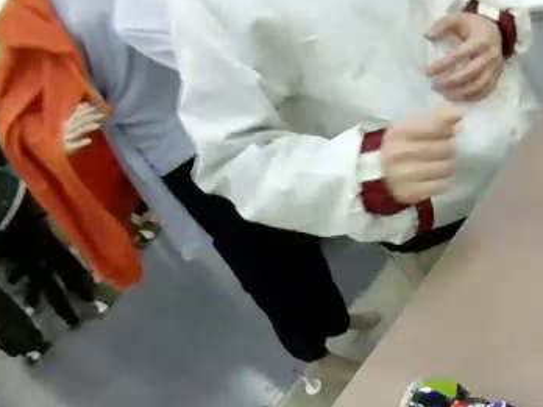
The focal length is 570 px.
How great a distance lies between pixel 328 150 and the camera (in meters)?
0.59

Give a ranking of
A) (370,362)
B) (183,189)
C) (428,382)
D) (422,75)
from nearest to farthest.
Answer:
1. (428,382)
2. (370,362)
3. (422,75)
4. (183,189)

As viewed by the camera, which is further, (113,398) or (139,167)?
(113,398)

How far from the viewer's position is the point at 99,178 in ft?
3.81

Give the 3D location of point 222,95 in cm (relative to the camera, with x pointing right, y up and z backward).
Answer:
(-5.7, 12.4, -64.2)

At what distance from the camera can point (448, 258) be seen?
59.2 cm

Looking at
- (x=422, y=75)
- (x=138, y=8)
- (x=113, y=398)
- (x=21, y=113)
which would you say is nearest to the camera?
(x=422, y=75)

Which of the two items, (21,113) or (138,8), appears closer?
(138,8)

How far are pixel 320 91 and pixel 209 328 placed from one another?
1.74 m

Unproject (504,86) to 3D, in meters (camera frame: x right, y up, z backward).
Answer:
(0.318, 0.169, -0.729)

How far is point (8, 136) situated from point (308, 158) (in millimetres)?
756

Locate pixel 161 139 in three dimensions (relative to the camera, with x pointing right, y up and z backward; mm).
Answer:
(-222, 131, -1126)

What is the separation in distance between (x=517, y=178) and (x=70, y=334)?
9.441ft

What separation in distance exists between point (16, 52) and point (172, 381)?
1484 mm

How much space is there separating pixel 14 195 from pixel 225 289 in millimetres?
1208

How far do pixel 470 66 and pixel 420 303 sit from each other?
27.8 cm

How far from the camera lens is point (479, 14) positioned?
2.114ft

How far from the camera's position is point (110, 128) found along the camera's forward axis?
1129mm

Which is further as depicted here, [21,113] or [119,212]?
[119,212]

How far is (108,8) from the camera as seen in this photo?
40.11 inches

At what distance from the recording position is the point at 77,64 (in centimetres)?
103.6

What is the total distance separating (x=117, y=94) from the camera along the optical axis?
1.09m

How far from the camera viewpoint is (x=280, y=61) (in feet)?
2.16
